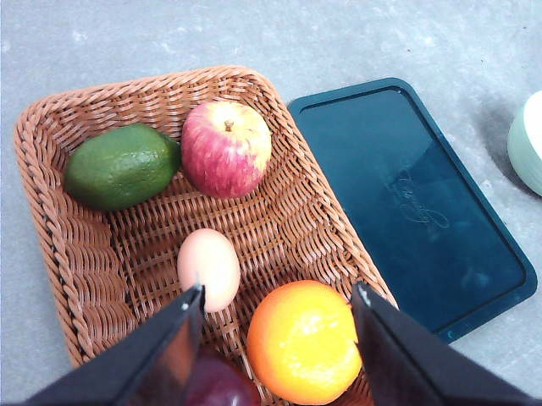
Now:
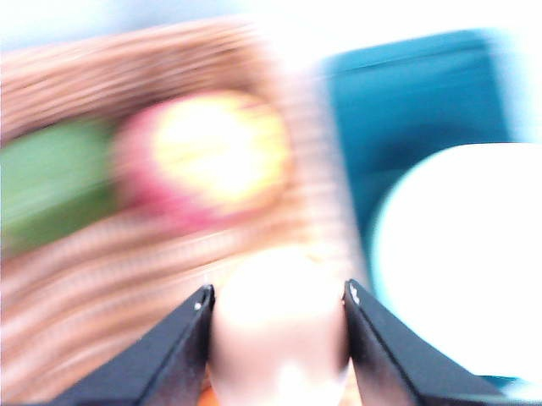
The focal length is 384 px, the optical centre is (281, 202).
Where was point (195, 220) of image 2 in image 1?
[242, 165]
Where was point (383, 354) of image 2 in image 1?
on the gripper
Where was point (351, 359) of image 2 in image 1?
on the gripper
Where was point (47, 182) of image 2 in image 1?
[145, 151]
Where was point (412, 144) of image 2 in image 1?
[375, 148]
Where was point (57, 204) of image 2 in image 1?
[149, 167]
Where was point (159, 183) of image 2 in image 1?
[220, 138]
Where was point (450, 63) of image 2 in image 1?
[387, 100]
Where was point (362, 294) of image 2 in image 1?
on the gripper
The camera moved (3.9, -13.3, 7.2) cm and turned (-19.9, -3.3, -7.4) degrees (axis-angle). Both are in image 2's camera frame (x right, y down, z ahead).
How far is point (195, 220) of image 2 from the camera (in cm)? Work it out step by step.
Same point in image 1: (242, 165)
Lens distortion: small
Without the rotation = (242, 165) rotated by (19.9, 3.3, 7.4) degrees = (276, 17)
Parallax in y = 17 - 220 = -203 px
Pixels from centre = 17 - 202 = -185 px
Depth = (focal length × move down - pixels from centre × move ahead) / parallax = (384 × (-13.3) - (-185) × 7.2) / (-203) = (-5107.2 - (-1332)) / (-203) = -3775.2 / (-203) = 18.6 cm
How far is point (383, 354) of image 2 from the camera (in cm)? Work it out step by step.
Same point in image 1: it moves with the camera, so can't triangulate
Estimated depth ≈ 8.4 cm
